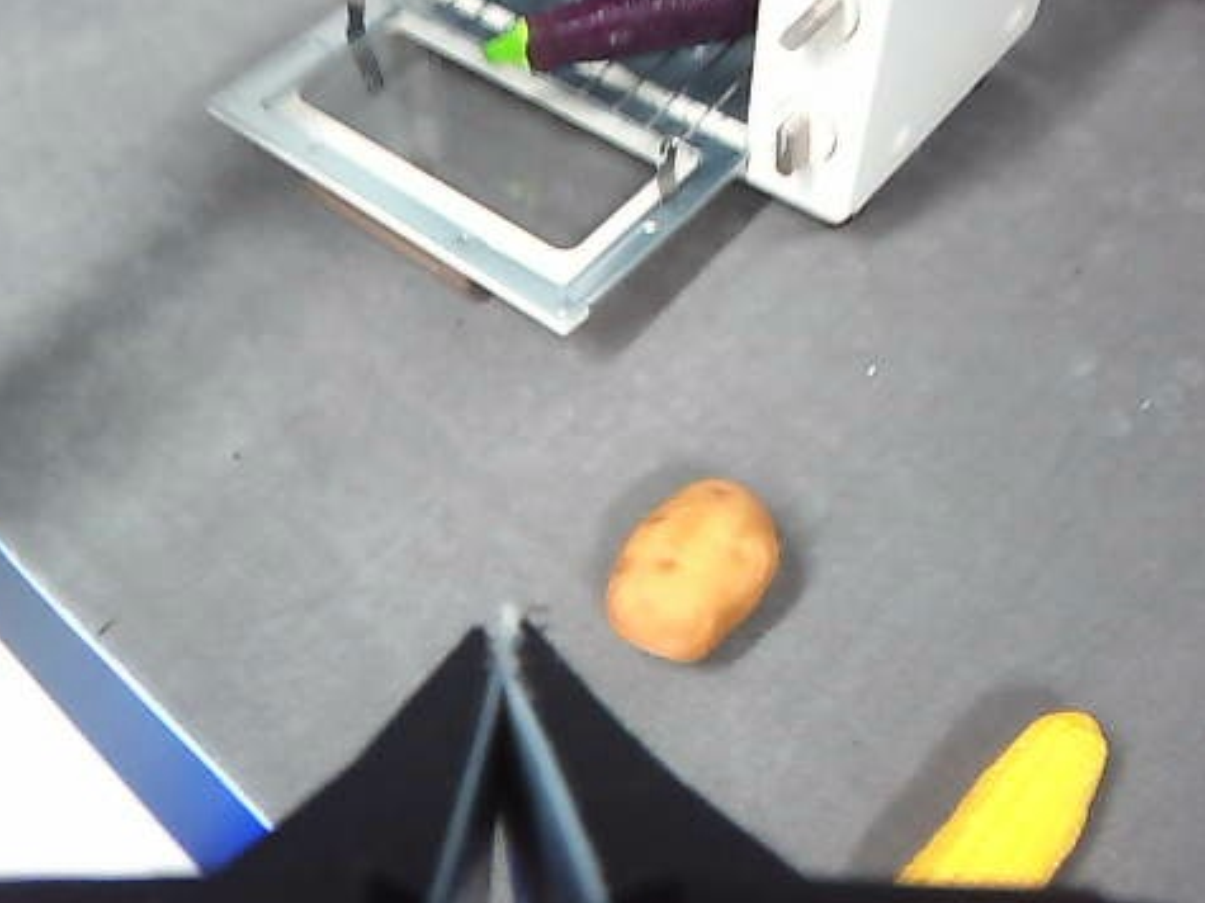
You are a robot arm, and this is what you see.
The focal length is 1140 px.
<question>If I drag the potato straight toward the yellow corn cob, which way does it move in the image, right or left?</question>
<answer>right</answer>
<question>Which side edge, right or left, would the yellow corn cob leave the frame through if it took the shortest horizontal path out?</question>
<answer>right</answer>
<question>Sorting by position in the frame with the highest in the image listed first, which of the potato or the eggplant comes first?</question>
<answer>the eggplant</answer>
